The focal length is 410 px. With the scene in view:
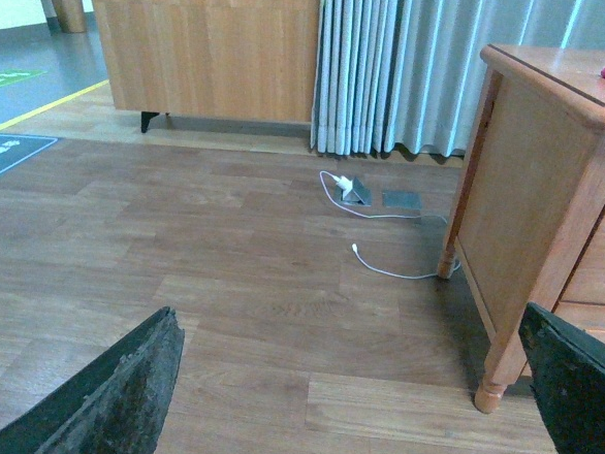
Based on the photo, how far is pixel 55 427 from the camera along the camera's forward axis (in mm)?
61

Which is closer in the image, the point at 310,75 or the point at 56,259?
the point at 56,259

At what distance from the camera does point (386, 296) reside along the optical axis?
0.955 m

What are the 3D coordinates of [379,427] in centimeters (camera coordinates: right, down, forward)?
(12.6, 33.0, 66.3)

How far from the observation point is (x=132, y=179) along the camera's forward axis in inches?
56.18

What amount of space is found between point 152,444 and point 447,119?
1.701 meters

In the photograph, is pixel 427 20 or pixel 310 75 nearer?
pixel 427 20

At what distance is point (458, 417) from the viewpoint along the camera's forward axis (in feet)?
2.232

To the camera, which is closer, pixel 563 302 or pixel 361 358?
pixel 563 302

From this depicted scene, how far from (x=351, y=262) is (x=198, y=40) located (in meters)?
1.105

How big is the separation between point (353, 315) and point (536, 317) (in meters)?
0.827

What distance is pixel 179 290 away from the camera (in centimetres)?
95.2

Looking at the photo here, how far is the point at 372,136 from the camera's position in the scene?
1.630 meters

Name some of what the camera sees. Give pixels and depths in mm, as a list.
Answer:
- floor [234,287]: 968 mm

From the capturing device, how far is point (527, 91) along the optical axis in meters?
0.598

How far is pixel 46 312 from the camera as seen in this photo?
879mm

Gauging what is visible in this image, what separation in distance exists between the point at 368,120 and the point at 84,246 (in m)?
1.067

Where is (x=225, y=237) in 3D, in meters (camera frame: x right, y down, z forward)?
(-0.212, 0.030, 1.137)
